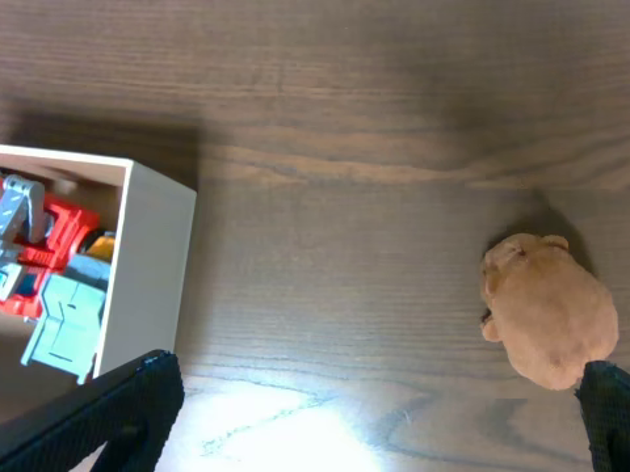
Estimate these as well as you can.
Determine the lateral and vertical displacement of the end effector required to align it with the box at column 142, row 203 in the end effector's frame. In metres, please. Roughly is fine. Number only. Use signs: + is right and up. -0.16, -0.03
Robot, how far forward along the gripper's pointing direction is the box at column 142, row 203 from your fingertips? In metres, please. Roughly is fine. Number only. 0.20
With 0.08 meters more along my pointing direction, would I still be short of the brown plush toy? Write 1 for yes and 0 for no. 1
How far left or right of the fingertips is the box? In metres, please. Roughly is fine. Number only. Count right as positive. -0.16
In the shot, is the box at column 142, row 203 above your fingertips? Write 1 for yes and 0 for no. 1
